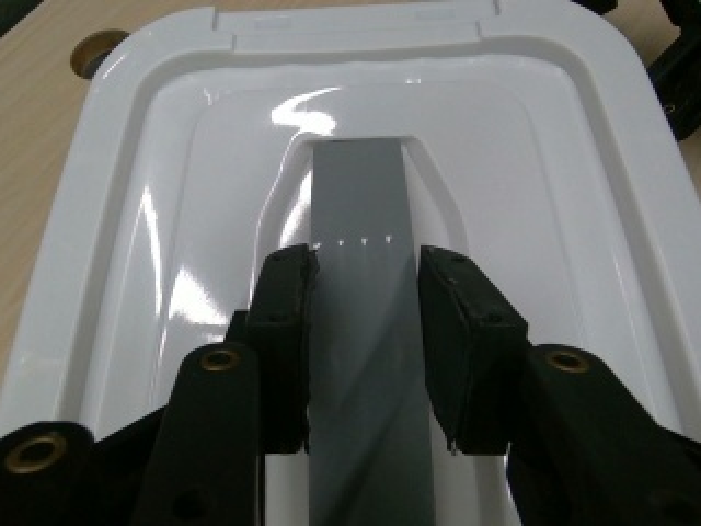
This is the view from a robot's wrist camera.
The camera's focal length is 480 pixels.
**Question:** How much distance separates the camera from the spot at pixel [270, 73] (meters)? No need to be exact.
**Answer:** Roughly 0.16 m from the viewpoint.

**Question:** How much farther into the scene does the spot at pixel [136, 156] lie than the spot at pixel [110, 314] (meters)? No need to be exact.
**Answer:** 0.03 m.

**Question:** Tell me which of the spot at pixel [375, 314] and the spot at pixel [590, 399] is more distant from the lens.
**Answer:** The spot at pixel [375, 314] is the more distant one.

